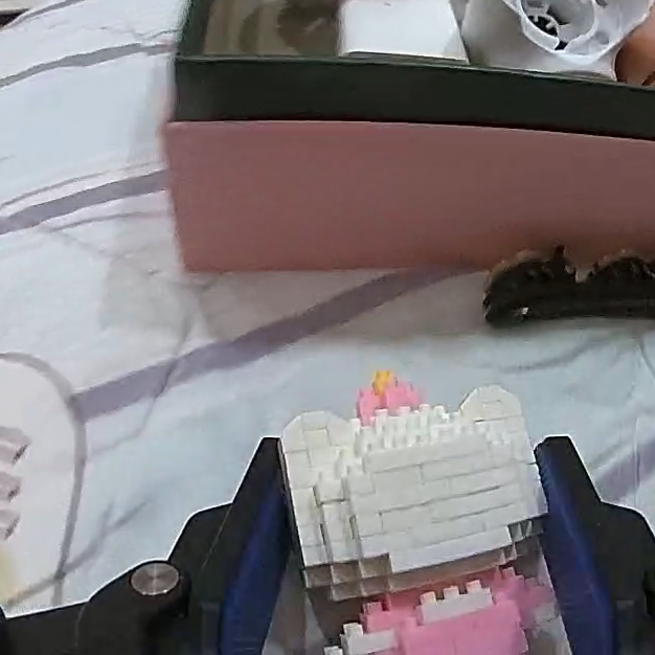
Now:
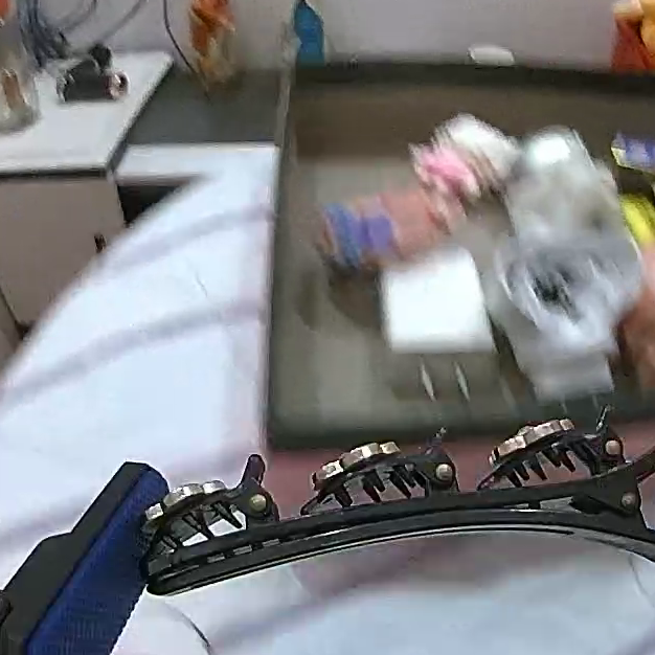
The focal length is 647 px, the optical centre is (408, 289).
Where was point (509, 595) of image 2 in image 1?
[486, 360]
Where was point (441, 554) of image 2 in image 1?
[400, 302]
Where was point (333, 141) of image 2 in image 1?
out of view
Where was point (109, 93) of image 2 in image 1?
out of view
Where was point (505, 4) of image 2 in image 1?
out of view
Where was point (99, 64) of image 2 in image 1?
out of view
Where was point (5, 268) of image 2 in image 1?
out of view
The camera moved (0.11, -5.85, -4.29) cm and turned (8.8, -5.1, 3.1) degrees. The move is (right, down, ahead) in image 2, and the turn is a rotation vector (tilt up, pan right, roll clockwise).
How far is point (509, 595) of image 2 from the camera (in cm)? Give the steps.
Match in image 1: (486, 360)
Lens distortion: too large to triangulate
Depth: about 18.5 cm
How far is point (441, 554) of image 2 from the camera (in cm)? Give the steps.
Match in image 1: (400, 302)
Lens distortion: too large to triangulate
Depth: about 19.5 cm
